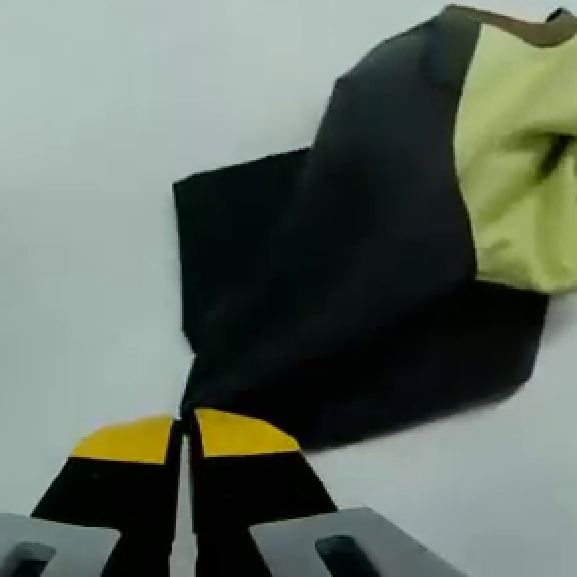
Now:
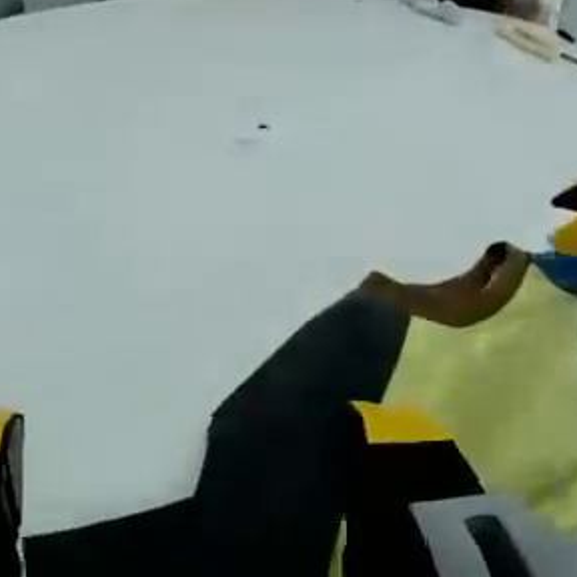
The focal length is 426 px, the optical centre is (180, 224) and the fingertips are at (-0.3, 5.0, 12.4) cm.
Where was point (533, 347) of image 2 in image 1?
out of view
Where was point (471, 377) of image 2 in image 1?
[538, 91]
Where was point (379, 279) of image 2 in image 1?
[449, 11]
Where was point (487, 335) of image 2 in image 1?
[552, 58]
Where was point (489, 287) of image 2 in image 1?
[550, 24]
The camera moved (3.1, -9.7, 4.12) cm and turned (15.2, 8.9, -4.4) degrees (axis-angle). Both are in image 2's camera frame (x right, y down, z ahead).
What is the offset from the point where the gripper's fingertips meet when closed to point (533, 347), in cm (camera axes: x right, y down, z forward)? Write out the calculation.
Match in image 1: out of view, so can't triangulate
Depth: about 19.3 cm
Right of the camera: about 22.6 cm
Down from the camera: about 7.9 cm
Offset = (right, down, depth) - fingertips = (22.6, 7.9, 19.3) - (-0.3, 5.0, 12.4) = (22.9, 2.9, 6.9) cm
Between the fingers? no
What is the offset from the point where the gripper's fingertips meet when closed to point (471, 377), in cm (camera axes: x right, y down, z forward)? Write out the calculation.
Match in image 1: (538, 91)
Lens distortion: too large to triangulate
Depth: about 18.7 cm
Right of the camera: about 16.4 cm
Down from the camera: about 8.7 cm
Offset = (right, down, depth) - fingertips = (16.4, 8.7, 18.7) - (-0.3, 5.0, 12.4) = (16.7, 3.7, 6.3) cm
Between the fingers? no
